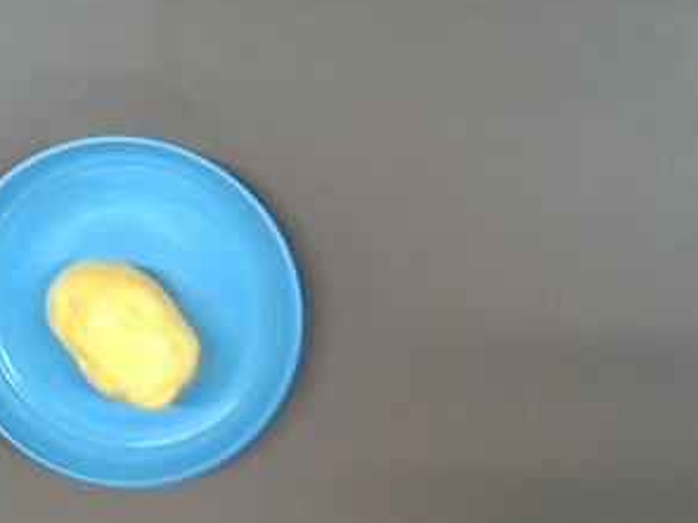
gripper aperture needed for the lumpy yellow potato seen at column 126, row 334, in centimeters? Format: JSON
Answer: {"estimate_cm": 5.9}
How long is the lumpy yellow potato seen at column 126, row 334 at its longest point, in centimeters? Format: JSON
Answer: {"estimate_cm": 8.8}
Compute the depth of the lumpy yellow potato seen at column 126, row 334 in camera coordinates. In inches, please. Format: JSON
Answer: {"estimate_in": 18.9}
